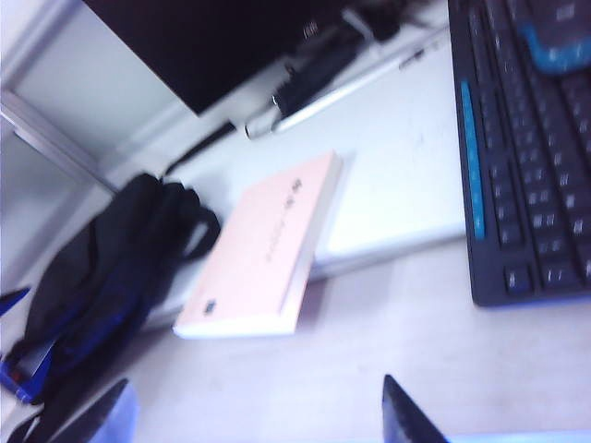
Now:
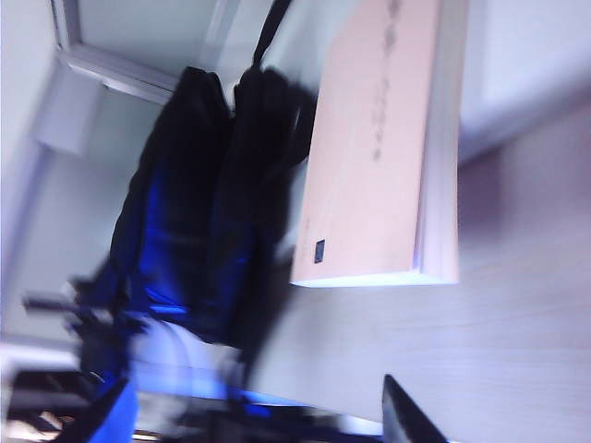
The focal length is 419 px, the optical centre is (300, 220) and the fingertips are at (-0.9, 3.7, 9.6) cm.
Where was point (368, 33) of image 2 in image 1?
[276, 195]
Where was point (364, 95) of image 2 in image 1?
[266, 225]
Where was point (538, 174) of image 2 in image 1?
[343, 296]
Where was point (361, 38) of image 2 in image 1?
[270, 195]
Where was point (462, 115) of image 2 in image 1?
[315, 252]
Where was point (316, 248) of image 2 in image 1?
[206, 304]
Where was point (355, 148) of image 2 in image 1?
[253, 251]
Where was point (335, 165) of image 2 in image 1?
[235, 259]
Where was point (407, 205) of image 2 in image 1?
[281, 285]
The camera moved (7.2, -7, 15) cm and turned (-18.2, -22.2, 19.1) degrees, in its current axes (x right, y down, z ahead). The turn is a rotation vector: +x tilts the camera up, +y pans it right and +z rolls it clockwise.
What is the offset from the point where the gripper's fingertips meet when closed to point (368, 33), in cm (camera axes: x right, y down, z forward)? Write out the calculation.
Match in image 1: (276, 195)
Lens distortion: small
Without the rotation = (276, 195) rotated by (18.2, 22.2, -19.1) degrees = (414, 31)
Parallax in x = 414 - 368 = 46 px
Pixels from centre = 414 - 300 = 114 px
Depth = (focal length * move right - pixels from centre * move ahead) / parallax = (419 * 7.2 - 114 * 15) / 46 = (3016.8 - 1710) / 46 = 1306.8 / 46 = 28.4 cm
Right of the camera = (x - centre x) * depth / focal length = (368 - 300) * 28.4 / 419 = 4.6 cm
Down from the camera = (y - centre y) * depth / focal length = (33 - 220) * 28.4 / 419 = -12.7 cm
Offset = (right, down, depth) - fingertips = (4.6, -12.7, 28.4) - (-0.9, 3.7, 9.6) = (5.5, -16.4, 18.8) cm
Between the fingers? no
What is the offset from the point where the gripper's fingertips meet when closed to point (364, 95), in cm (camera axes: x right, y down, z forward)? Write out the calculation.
Match in image 1: (266, 225)
Lens distortion: small
Without the rotation = (266, 225) rotated by (18.2, 22.2, -19.1) degrees = (413, 69)
Parallax in x = 413 - 364 = 49 px
Pixels from centre = 413 - 300 = 113 px
Depth = (focal length * move right - pixels from centre * move ahead) / parallax = (419 * 7.2 - 113 * 15) / 49 = (3016.8 - 1695) / 49 = 1321.8 / 49 = 27.0 cm
Right of the camera = (x - centre x) * depth / focal length = (364 - 300) * 27.0 / 419 = 4.1 cm
Down from the camera = (y - centre y) * depth / focal length = (95 - 220) * 27.0 / 419 = -8.1 cm
Offset = (right, down, depth) - fingertips = (4.1, -8.1, 27.0) - (-0.9, 3.7, 9.6) = (5.0, -11.8, 17.4) cm
Between the fingers? no
